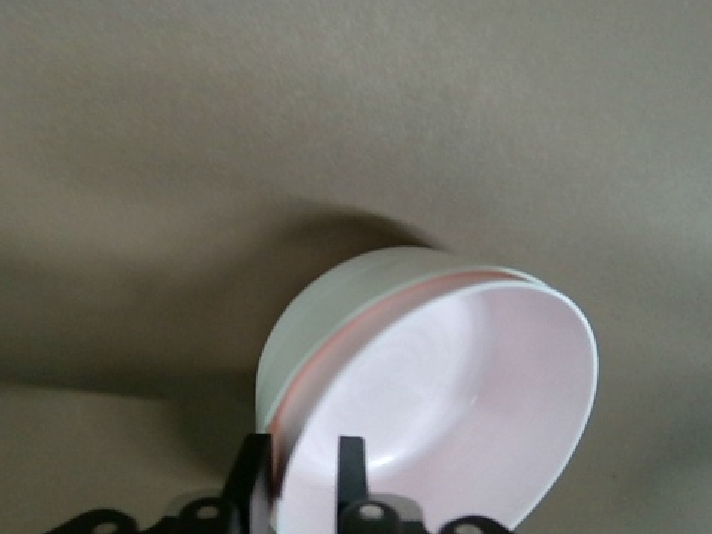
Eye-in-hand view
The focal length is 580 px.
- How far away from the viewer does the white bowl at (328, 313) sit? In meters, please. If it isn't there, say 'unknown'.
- The picture puts the white bowl at (328, 313) at a depth of 0.167 meters.
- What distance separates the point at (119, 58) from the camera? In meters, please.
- From the lens, the point at (119, 58) is about 0.147 meters away.
